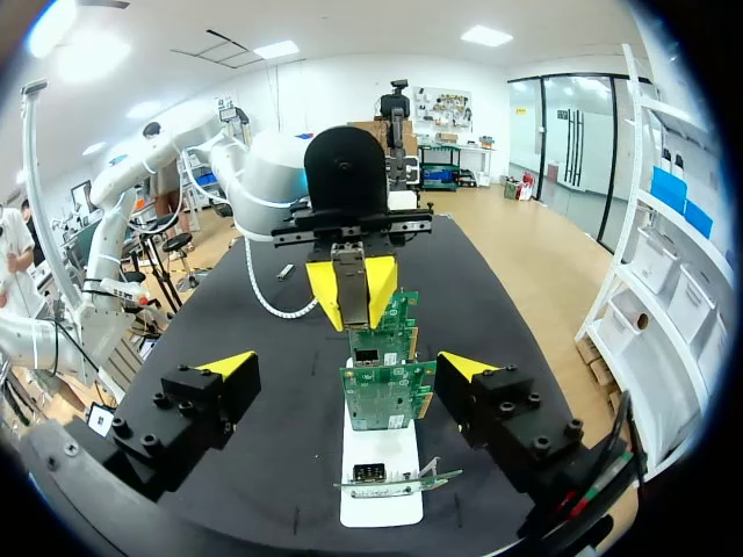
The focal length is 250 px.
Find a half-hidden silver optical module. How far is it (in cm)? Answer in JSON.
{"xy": [351, 273], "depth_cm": 12.3}
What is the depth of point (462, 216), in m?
2.668
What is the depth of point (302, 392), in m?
0.284
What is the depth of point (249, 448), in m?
0.211
